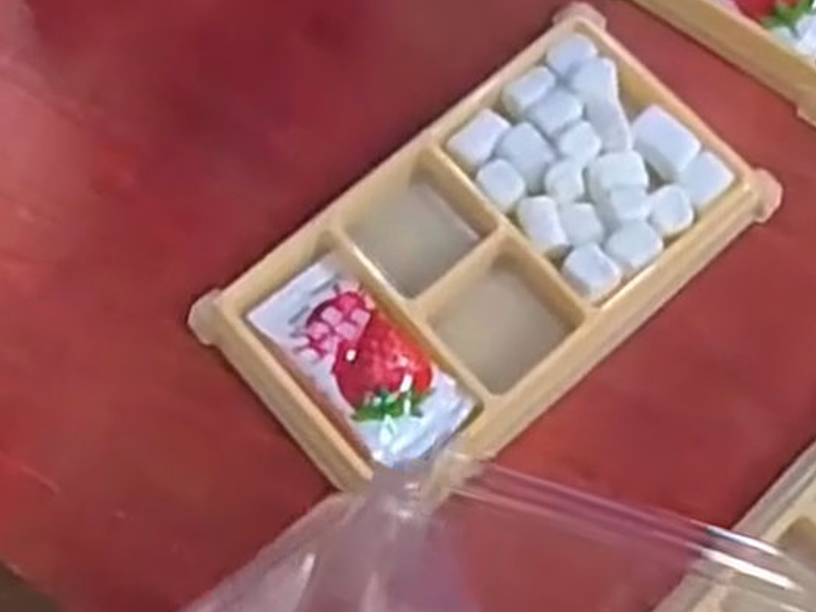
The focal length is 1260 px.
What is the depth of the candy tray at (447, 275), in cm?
32.6
